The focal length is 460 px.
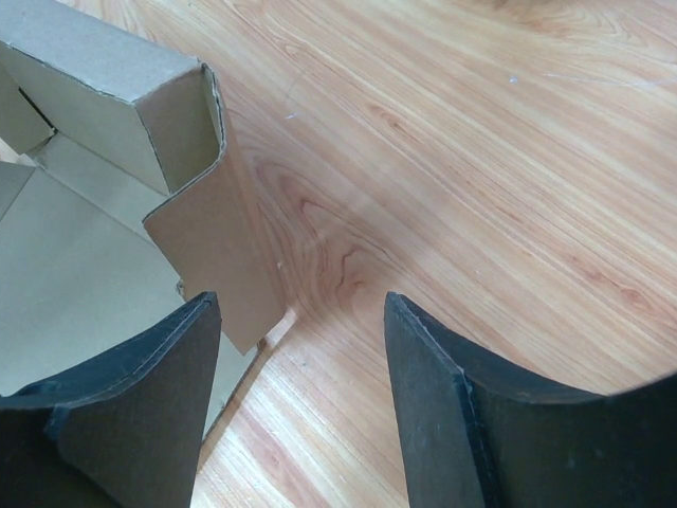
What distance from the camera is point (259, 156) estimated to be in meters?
0.271

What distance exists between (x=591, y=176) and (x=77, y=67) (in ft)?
0.763

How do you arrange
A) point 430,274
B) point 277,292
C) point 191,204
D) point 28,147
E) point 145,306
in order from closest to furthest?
1. point 191,204
2. point 277,292
3. point 430,274
4. point 145,306
5. point 28,147

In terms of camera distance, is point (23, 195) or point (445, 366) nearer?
point (445, 366)

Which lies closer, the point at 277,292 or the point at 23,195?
the point at 277,292

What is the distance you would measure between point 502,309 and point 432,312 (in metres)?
0.033

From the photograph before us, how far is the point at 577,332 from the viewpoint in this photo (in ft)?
0.715

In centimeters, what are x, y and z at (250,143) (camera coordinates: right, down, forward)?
(-5.4, -6.8, 27.5)

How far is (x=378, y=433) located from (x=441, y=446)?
0.476 ft

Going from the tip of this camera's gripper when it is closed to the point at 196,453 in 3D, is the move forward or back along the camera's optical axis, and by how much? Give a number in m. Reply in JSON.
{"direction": "back", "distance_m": 0.033}

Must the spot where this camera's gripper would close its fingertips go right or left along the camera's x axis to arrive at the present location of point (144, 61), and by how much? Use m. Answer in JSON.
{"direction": "left", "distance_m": 0.046}

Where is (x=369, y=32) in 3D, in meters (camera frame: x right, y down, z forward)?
(0.019, -0.135, 0.277)

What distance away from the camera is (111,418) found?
65mm

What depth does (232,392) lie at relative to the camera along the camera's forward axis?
0.786 ft

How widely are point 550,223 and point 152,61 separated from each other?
19.3cm

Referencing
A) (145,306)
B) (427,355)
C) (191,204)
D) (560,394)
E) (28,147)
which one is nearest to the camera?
(560,394)

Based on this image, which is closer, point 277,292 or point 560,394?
point 560,394

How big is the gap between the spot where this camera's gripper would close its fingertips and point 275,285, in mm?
62

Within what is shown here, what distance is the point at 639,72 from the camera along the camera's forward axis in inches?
9.51

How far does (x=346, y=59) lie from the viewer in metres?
0.276

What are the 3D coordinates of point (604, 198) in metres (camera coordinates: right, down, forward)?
(0.129, -0.027, 0.230)

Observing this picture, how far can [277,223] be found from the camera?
0.258 meters

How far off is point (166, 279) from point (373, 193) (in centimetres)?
13.1

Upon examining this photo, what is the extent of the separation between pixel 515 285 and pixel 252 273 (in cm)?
12.8

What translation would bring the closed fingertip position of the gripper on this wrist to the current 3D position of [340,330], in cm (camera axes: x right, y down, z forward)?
(1.9, 2.3, 8.9)

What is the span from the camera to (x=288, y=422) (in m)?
0.231

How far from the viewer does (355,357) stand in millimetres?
233
